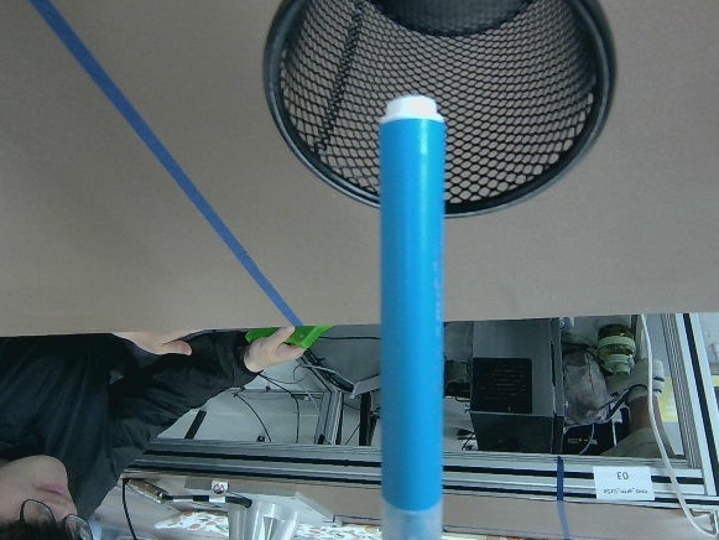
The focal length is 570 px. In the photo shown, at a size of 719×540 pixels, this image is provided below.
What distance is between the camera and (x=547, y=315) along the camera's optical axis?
15.85 inches

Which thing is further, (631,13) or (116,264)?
(116,264)

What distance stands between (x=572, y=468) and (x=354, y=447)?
384mm

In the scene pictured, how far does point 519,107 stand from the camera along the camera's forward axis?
0.635ft

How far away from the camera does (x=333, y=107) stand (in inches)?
7.45

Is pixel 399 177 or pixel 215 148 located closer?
pixel 399 177

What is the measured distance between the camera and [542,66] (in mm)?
191

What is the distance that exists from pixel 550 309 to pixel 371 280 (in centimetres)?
12.5

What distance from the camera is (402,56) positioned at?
230 millimetres

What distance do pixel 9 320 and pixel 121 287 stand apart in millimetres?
175

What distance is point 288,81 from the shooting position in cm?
16.3

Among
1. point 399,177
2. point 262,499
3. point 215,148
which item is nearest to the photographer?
point 399,177

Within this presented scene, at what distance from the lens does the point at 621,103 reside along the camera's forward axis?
25.4 centimetres

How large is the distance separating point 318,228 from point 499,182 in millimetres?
192

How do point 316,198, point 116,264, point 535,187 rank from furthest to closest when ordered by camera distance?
point 116,264
point 316,198
point 535,187

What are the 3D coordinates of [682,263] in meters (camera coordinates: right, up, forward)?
(0.191, 0.004, 0.336)

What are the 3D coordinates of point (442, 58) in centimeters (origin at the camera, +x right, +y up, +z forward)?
(3.4, 8.5, 23.2)

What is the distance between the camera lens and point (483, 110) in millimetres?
206

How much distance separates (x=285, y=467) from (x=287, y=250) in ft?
2.613

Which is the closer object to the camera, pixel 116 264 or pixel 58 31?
pixel 58 31

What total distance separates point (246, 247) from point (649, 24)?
0.267 m

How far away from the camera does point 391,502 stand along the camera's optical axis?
0.116 metres

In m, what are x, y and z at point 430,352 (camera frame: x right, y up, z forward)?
(0.013, -0.016, 0.108)
